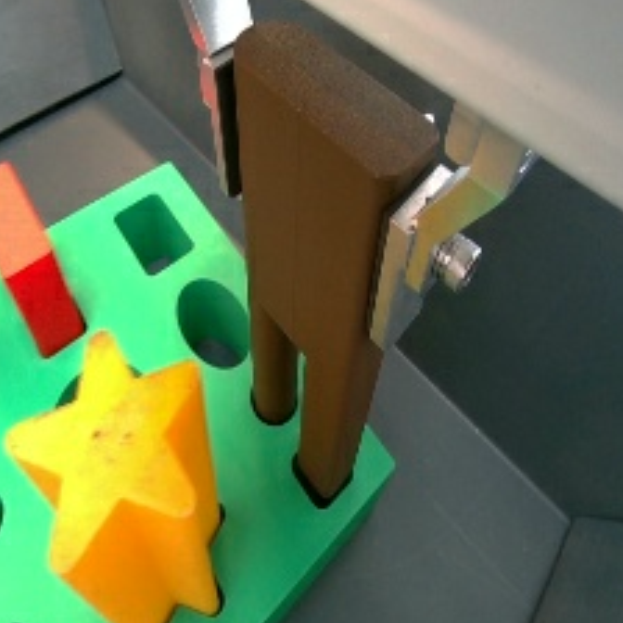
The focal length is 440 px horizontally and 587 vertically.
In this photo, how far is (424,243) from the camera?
0.356ft

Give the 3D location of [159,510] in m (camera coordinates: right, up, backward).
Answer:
(-0.039, -0.039, -0.109)

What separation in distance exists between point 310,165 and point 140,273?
184 millimetres

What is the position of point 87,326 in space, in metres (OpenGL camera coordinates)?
(-0.133, -0.007, -0.251)

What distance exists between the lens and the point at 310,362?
16.6 centimetres

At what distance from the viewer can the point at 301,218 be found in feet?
0.44

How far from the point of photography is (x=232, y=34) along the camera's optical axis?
0.455 ft

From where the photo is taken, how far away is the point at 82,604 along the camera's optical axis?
182mm

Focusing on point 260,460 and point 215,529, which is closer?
point 215,529

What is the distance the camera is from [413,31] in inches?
3.02

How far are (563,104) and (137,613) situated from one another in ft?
0.55

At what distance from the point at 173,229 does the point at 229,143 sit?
167 millimetres

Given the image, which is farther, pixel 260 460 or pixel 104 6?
pixel 104 6

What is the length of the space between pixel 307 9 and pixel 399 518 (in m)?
0.26

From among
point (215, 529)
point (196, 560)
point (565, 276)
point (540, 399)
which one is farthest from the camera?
point (540, 399)

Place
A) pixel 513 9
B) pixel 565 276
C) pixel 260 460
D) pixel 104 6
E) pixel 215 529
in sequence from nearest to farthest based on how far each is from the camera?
pixel 513 9 < pixel 215 529 < pixel 260 460 < pixel 565 276 < pixel 104 6

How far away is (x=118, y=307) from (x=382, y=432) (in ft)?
0.59

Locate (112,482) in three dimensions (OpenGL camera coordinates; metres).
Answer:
(-0.052, -0.034, -0.111)

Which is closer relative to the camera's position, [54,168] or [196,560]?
[196,560]

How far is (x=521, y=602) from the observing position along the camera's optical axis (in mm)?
253

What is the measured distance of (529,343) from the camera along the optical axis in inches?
10.45

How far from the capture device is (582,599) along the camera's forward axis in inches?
9.39

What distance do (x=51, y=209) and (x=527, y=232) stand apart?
35.5 centimetres
